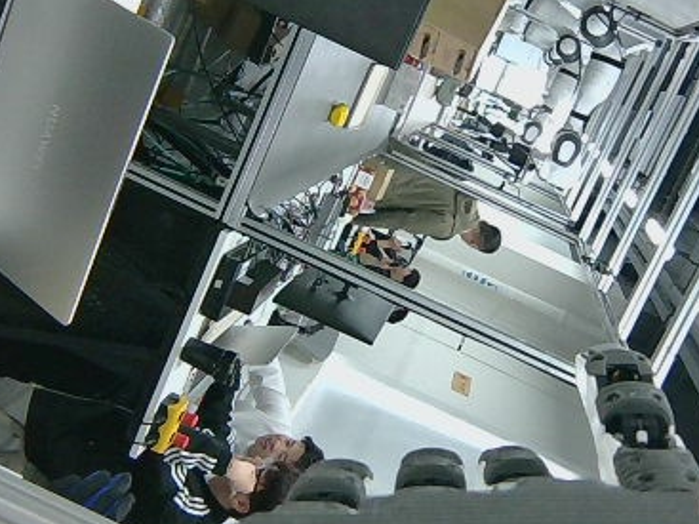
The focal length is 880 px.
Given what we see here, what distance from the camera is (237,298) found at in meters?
2.388

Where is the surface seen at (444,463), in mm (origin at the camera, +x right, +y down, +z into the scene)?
(24, 51, 225)

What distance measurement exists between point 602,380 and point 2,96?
849 millimetres

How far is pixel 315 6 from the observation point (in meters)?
0.716

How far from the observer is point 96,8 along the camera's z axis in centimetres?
86.8

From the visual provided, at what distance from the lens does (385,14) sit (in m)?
0.700

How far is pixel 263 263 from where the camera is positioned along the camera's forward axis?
2542 millimetres

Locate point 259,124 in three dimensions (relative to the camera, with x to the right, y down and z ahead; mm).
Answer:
(-221, -342, 2225)

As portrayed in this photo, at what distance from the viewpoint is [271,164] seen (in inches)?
93.22

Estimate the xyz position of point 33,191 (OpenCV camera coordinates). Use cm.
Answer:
(-31.8, -7.2, 93.3)

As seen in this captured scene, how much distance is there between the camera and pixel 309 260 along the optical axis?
2299 mm

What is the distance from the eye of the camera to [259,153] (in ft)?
7.372

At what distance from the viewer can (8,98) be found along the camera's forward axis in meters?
0.934
